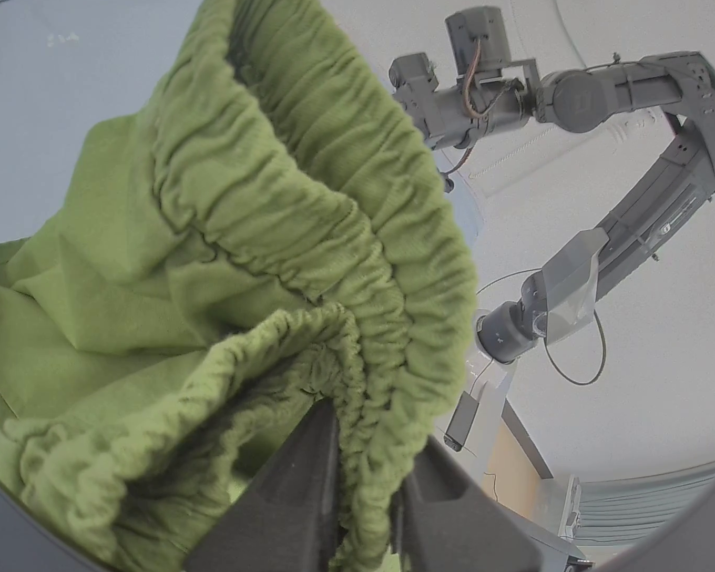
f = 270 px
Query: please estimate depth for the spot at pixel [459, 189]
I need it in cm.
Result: approximately 65.7cm
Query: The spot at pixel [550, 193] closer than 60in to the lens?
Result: yes
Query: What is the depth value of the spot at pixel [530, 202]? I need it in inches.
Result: approximately 25.7in
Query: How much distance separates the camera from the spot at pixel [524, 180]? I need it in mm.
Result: approximately 635mm
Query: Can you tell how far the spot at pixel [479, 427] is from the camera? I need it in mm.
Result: approximately 345mm
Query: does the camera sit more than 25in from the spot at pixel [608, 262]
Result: no
